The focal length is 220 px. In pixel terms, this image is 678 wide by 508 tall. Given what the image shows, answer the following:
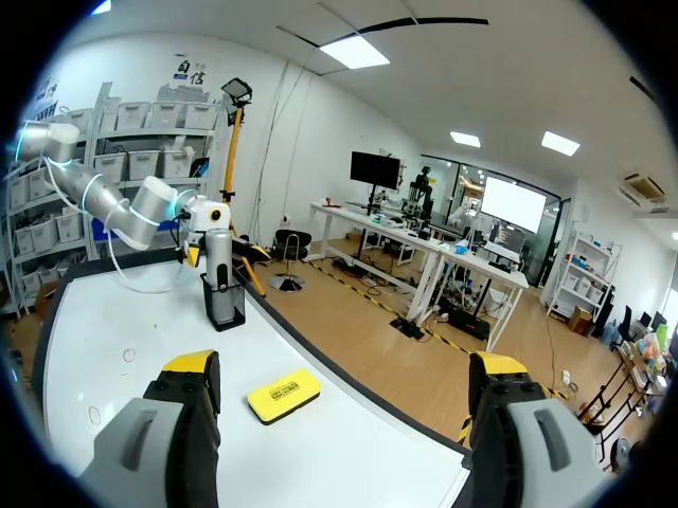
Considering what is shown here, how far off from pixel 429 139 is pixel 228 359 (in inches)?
220.54

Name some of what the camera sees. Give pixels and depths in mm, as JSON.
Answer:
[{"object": "yellow eraser", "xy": [283, 394], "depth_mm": 265}]

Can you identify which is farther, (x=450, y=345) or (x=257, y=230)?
(x=257, y=230)

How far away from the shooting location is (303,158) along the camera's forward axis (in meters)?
2.878

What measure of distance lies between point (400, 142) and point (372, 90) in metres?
1.806

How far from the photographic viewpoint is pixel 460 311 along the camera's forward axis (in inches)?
84.43

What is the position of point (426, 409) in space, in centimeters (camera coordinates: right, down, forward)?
(48.5, 89.1, 104.5)

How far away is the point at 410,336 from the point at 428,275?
21.07 inches

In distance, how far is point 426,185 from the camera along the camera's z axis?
3.590 metres

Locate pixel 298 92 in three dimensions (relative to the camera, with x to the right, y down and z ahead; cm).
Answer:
(-63.6, -227.5, 237.8)

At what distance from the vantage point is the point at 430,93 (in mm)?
2435

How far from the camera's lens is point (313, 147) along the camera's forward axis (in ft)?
9.603

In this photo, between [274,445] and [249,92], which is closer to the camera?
[274,445]

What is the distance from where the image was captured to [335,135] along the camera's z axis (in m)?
3.121

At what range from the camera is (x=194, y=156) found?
151.7 cm

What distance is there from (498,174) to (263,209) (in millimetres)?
5275

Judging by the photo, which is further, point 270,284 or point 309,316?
point 270,284

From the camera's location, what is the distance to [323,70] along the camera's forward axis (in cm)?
230.8
